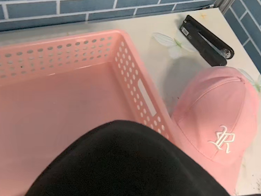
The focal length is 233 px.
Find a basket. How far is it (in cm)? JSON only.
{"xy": [8, 111], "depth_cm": 37.5}
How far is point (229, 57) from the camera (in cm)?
60.2
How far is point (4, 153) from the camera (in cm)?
34.8
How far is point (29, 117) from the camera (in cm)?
38.1
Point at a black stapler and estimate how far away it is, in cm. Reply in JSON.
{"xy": [206, 40], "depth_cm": 60.6}
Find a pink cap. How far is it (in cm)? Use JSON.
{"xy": [217, 120], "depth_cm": 40.5}
